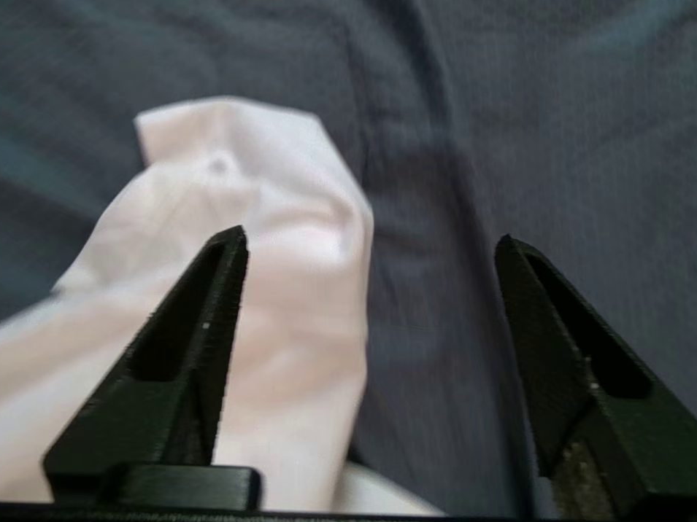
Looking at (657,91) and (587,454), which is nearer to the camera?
(587,454)

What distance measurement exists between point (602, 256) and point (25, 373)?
0.303 metres

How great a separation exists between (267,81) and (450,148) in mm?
105

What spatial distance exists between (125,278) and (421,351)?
0.507ft

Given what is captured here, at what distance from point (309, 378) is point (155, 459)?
0.176 metres

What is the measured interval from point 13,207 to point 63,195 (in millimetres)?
26

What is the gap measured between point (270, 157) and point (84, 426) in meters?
0.197

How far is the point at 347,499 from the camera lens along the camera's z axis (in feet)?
0.726

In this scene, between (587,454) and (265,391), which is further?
(265,391)

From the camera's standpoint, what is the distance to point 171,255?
0.756 feet

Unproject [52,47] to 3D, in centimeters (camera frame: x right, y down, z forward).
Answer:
(-15.7, -11.4, 23.8)

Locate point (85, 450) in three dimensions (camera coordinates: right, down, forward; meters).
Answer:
(-0.035, 0.026, 0.060)

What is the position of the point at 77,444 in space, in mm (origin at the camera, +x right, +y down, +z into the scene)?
(-37, 25, 61)

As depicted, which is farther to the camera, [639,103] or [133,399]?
[639,103]

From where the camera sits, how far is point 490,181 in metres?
0.257

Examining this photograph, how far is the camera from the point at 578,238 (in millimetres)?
263

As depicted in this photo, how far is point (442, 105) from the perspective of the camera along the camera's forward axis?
0.844 ft

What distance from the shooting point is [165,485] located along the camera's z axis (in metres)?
0.057

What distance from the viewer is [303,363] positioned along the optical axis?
234mm

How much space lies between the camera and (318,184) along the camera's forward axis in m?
0.245

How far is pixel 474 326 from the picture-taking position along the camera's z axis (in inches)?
9.76
